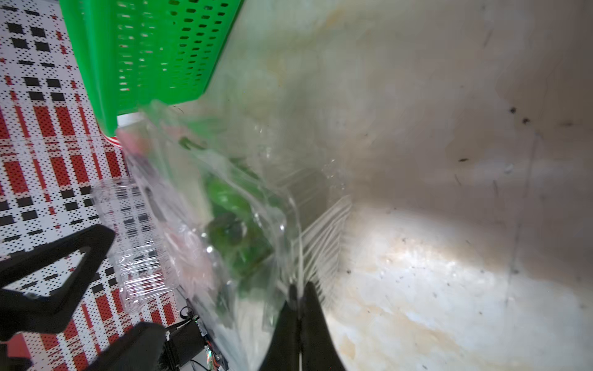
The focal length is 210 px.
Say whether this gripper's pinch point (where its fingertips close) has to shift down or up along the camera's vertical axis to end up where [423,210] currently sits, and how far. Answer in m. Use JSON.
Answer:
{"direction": "up", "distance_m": 0.037}

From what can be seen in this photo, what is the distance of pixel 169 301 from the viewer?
705mm

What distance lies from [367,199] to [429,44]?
0.263 feet

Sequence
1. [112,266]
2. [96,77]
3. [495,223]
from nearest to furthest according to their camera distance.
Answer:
[495,223] < [96,77] < [112,266]

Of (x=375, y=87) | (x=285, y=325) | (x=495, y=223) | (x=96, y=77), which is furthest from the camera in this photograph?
(x=96, y=77)

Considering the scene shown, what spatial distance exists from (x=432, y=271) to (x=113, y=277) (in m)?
0.806

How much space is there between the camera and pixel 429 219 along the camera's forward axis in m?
0.110

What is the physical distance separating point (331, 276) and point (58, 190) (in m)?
0.735

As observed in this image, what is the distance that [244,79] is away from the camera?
0.645ft

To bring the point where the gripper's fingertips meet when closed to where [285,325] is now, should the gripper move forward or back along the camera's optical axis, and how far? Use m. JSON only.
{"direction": "back", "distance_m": 0.026}

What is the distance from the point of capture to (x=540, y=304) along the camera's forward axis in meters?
0.087

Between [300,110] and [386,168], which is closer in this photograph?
[386,168]

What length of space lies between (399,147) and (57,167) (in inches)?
30.94

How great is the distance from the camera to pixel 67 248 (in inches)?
5.64

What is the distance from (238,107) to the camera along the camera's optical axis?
0.213m

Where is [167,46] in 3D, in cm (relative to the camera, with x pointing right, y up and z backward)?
(-10.0, 9.8, -16.0)

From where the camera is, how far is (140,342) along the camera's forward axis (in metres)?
0.100

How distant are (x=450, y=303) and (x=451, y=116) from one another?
90 mm

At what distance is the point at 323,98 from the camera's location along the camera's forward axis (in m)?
0.141

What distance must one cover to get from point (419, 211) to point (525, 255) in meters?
0.042

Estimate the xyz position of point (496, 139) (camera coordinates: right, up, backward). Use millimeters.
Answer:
(83, 17, -86)

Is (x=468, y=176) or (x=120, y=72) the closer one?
(x=468, y=176)

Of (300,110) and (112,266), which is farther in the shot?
(112,266)

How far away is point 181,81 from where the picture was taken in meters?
0.204

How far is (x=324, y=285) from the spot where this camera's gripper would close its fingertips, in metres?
0.069

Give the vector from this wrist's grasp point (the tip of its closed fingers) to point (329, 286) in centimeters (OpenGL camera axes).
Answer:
(2.5, -2.5, -6.9)

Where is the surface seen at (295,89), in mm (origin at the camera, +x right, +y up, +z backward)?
(-1, 66, -156)
